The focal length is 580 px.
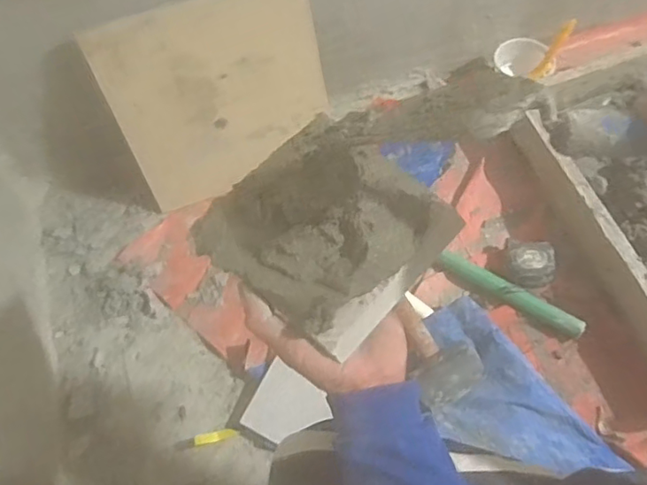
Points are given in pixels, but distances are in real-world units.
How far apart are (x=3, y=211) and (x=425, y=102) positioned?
704 mm

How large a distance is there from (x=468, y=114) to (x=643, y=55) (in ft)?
2.429

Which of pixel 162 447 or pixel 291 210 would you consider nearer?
pixel 291 210

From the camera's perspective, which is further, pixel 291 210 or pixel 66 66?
pixel 66 66

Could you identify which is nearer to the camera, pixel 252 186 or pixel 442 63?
pixel 252 186

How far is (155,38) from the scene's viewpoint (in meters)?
0.768

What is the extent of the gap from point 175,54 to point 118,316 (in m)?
0.382

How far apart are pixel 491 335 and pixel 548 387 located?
9.6cm

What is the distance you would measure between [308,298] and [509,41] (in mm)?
742

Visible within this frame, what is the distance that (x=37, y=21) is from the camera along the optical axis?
0.713m

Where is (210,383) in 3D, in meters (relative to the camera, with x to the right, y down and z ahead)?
(-0.158, 0.199, 0.815)

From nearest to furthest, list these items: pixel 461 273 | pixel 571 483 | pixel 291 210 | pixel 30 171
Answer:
1. pixel 291 210
2. pixel 571 483
3. pixel 461 273
4. pixel 30 171

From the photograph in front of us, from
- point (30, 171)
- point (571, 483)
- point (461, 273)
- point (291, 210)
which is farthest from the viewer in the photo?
point (30, 171)

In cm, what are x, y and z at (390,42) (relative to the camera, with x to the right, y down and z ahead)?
(10.7, -31.2, 91.2)

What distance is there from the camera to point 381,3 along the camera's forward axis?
0.843 meters

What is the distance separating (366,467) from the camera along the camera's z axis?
0.376 metres

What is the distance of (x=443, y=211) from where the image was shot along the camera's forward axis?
17.13 inches

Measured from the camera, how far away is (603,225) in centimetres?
77.4

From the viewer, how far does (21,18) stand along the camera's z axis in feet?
2.313

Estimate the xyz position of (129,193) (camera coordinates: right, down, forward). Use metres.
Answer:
(-0.306, -0.077, 0.932)

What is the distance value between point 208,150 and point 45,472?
1.630 ft

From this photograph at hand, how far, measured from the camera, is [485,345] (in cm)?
75.7

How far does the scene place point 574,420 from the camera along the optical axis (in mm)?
719
